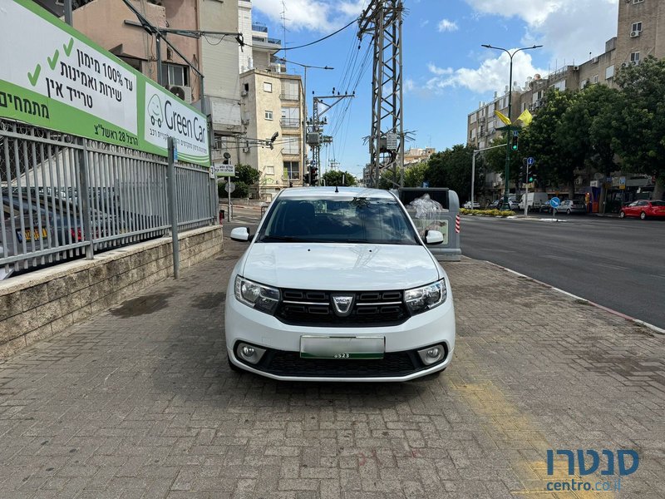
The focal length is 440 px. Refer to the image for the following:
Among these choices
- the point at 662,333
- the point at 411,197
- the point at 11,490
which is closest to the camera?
the point at 11,490

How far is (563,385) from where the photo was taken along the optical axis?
12.2ft

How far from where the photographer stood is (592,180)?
48250mm

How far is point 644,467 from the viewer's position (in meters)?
2.61

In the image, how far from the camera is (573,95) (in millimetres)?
42812

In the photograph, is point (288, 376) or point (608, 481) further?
point (288, 376)

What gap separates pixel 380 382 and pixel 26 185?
13.5 feet

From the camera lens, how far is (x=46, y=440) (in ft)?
9.30

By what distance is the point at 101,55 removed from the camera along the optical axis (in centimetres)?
611

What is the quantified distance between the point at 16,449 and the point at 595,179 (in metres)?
54.1

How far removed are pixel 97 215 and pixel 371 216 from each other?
12.9 feet

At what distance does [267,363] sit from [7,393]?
2145 millimetres

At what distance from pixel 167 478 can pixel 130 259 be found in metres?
4.83

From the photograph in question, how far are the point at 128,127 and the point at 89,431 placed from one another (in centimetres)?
540

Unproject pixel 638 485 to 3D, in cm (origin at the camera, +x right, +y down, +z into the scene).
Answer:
(170, 131, 245)

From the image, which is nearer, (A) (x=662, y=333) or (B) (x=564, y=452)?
(B) (x=564, y=452)

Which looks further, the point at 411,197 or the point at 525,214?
the point at 525,214

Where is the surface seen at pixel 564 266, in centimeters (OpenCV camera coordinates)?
(546, 40, 1041)

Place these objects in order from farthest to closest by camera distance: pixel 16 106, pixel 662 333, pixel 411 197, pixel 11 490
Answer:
pixel 411 197
pixel 662 333
pixel 16 106
pixel 11 490

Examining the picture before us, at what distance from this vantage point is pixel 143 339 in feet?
15.7

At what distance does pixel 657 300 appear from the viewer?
6.96 m

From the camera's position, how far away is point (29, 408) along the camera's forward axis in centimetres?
325

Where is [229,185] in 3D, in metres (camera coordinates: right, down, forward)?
(-6.28, -3.91, 26.80)
